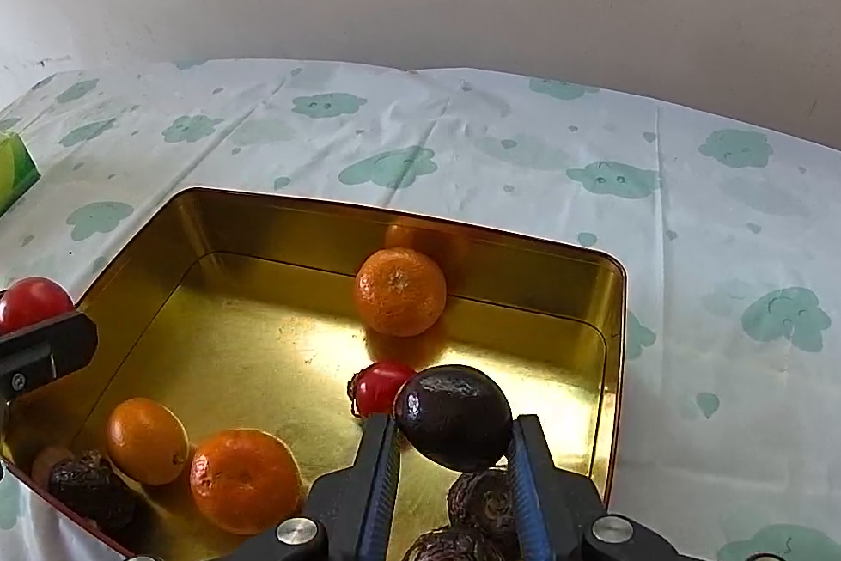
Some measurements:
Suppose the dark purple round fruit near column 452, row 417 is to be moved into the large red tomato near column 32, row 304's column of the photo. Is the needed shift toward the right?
No

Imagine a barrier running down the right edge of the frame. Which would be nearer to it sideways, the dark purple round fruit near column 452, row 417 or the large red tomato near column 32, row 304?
The dark purple round fruit

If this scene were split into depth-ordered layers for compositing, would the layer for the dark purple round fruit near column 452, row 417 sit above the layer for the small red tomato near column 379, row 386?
Yes

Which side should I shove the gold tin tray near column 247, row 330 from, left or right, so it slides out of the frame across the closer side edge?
Right

